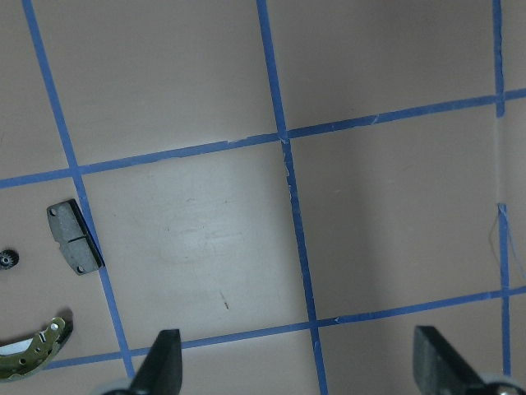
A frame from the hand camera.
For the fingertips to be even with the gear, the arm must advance 28.1 centimeters.
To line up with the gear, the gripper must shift left.
